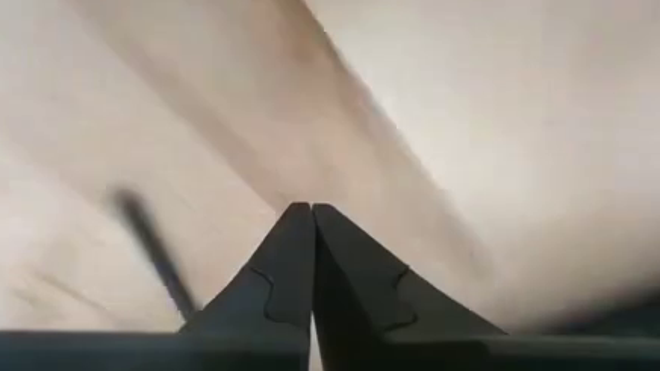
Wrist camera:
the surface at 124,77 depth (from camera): 12.1 centimeters
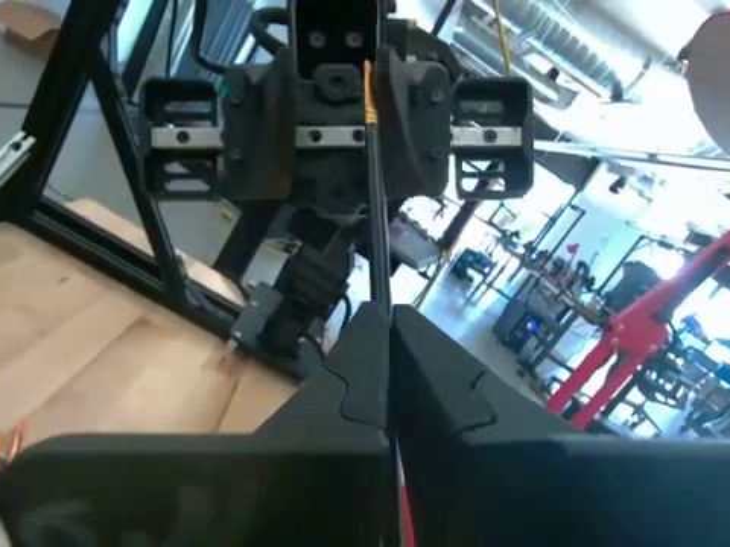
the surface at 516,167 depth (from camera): 23.9 centimeters
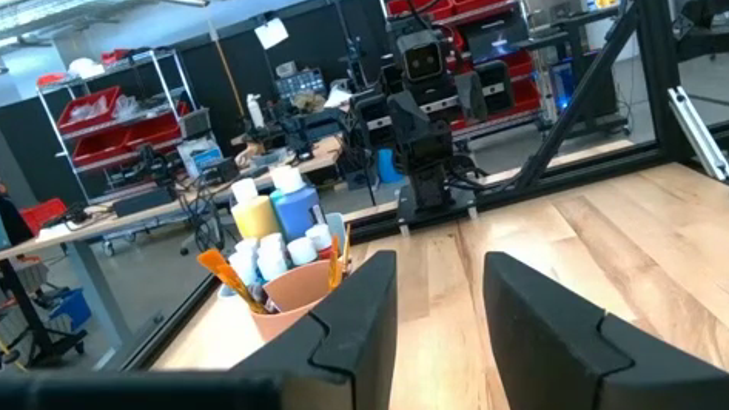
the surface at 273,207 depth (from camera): 61.7 centimeters
